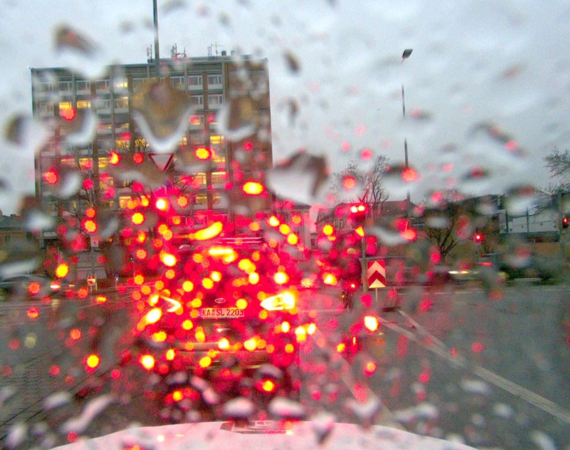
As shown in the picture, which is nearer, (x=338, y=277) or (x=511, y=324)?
(x=511, y=324)

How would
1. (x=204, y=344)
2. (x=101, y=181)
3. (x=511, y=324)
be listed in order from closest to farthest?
(x=204, y=344)
(x=511, y=324)
(x=101, y=181)

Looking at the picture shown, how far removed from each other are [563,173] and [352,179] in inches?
1673

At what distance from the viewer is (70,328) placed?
2651cm

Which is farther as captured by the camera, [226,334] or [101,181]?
[101,181]

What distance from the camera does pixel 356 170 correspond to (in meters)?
12.8

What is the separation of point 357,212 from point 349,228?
0.53 m

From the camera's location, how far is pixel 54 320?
86.5ft

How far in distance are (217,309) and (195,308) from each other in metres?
0.25

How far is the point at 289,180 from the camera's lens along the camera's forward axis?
16.0 m

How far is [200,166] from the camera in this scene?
12.9 m

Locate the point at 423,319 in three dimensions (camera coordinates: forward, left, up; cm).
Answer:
(1216, -375, -259)

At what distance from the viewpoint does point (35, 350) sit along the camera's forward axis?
23.2 feet

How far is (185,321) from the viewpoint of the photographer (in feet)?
15.3

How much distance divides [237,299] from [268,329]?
47 cm

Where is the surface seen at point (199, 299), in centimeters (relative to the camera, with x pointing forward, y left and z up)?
(470, 96, -82)

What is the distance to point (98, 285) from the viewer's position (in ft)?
91.4

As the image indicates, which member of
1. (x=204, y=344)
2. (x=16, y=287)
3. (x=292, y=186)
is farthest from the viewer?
(x=16, y=287)

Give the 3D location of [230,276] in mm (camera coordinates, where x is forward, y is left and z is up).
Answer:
(4817, 627, -573)

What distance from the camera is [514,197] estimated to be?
74.2 meters

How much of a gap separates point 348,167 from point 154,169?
6944 millimetres

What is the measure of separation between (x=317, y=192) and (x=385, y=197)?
12.6ft

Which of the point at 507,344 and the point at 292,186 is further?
the point at 292,186
